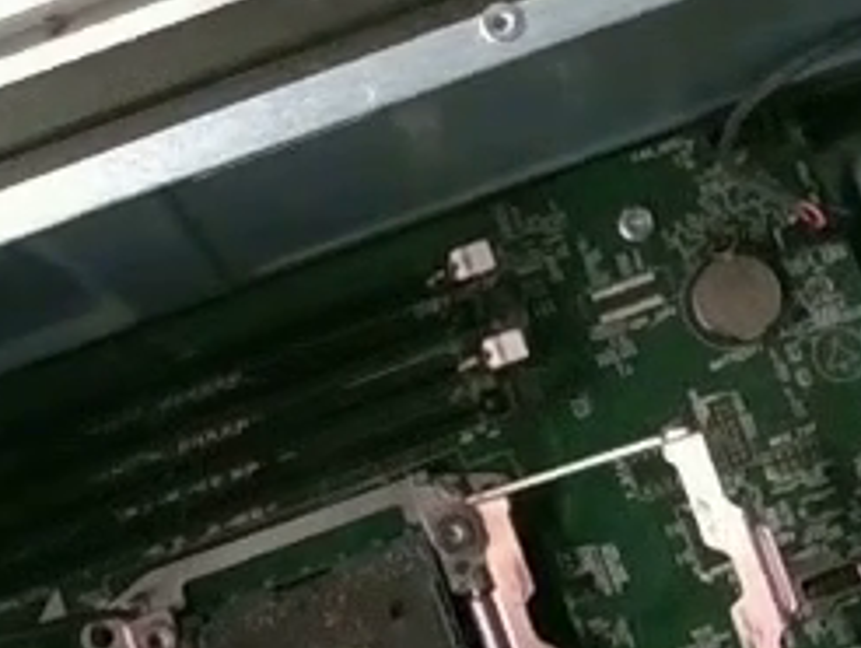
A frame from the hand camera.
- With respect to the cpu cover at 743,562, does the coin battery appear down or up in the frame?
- Up.
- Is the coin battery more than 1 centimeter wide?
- Yes.
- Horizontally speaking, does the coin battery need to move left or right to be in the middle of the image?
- Left.
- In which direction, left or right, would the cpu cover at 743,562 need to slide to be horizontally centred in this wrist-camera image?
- Left.
